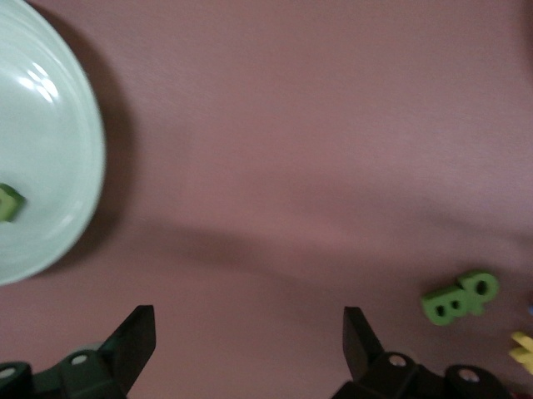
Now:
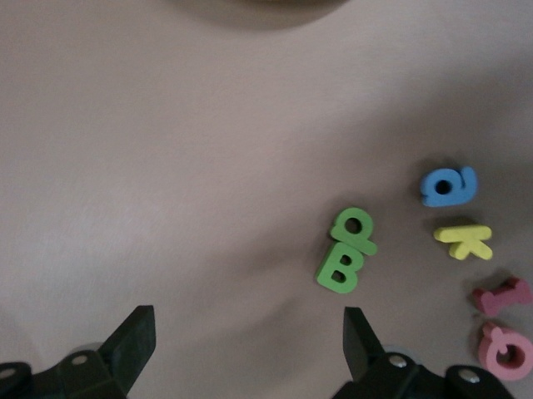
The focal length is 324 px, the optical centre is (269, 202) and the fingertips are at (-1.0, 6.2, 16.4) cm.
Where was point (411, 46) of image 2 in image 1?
out of view
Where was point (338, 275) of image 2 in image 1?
[438, 310]
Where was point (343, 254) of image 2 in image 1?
[456, 299]
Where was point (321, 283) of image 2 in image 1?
[423, 306]
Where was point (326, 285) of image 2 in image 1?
[426, 310]
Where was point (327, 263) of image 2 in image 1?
[440, 297]
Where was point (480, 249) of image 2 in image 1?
out of view
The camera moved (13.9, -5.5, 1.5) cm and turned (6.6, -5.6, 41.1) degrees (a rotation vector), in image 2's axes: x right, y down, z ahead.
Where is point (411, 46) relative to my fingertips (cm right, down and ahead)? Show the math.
In image 1: out of view, so can't triangulate
Estimated depth ≈ 20.6 cm
Right of the camera ≈ 9.2 cm
Down from the camera ≈ -10.1 cm
Offset = (right, down, depth) − fingertips = (9.2, -10.1, 20.6) − (-1.0, 6.2, 16.4) = (10.2, -16.3, 4.2) cm
Between the fingers? no
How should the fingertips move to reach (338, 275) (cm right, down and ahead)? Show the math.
In image 1: (438, 310)
Lens distortion: small
Corrected for the turn = (438, 310) rotated by (-6.6, 5.6, -41.1) degrees = (529, 194)
Shift in x = 529 − 338 = 191 px
Pixels from centre = 529 − 269 = 260 px
Depth = (focal length × move right − pixels from centre × move ahead) ÷ shift = (324 × 13.9 − 260 × 1.5) ÷ 191 = (4503.6 − 390) ÷ 191 = 4113.6 ÷ 191 = 21.5 cm
Right of the camera = (x − centre x) × depth ÷ focal length = (338 − 269) × 21.5 ÷ 324 = 4.6 cm
Down from the camera = (y − centre y) × depth ÷ focal length = (275 − 202) × 21.5 ÷ 324 = 4.8 cm
Offset = (right, down, depth) − fingertips = (4.6, 4.8, 21.5) − (-1.0, 6.2, 16.4) = (5.6, -1.4, 5.1) cm
Between the fingers? no
